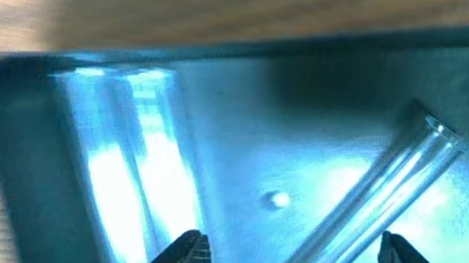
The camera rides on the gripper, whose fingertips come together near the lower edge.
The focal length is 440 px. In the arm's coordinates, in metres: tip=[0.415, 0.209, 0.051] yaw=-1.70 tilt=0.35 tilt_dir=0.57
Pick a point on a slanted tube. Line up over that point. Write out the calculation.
Slanted tube: at (364, 211)
Spot straight below the gripper: (338, 163)
Offset right in the image ≈ 0.011 m
Offset up in the image ≈ -0.019 m
Image right, in the arm's axes = (cos(yaw), sin(yaw)) = (cos(-1.70), sin(-1.70)) = (-0.129, -0.992)
Image up, in the arm's axes = (-sin(yaw), cos(yaw)) = (0.992, -0.129)
Move = offset right · image right + offset up · image up = 0.011 · (-0.129, -0.992) + (-0.019) · (0.992, -0.129) = (-0.020, -0.008) m
Goal = tip + move = (0.415, 0.209) + (-0.020, -0.008) = (0.395, 0.201) m
Distance to move = √((-0.020)² + (-0.008)²) = 0.022 m
Lined up to begin with (within 0.02 m)? 0.022 ≥ 0.02, so no
